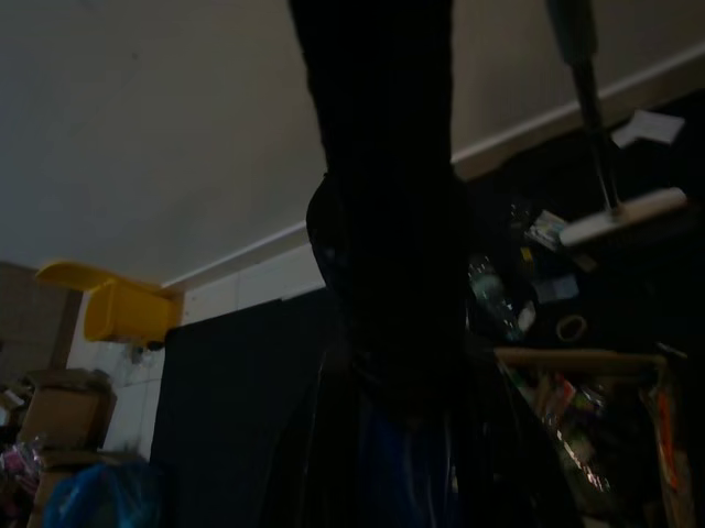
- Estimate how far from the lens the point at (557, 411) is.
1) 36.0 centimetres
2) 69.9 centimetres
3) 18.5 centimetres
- 2
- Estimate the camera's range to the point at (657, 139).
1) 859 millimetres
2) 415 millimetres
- 1
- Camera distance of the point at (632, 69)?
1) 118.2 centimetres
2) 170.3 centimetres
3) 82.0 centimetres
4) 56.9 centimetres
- 3
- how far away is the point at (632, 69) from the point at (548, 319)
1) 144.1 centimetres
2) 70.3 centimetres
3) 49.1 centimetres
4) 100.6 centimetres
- 3
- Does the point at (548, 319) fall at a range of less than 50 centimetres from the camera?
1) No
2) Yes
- 1
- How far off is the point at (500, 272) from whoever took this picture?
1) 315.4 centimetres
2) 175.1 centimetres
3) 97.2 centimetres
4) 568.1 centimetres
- 3
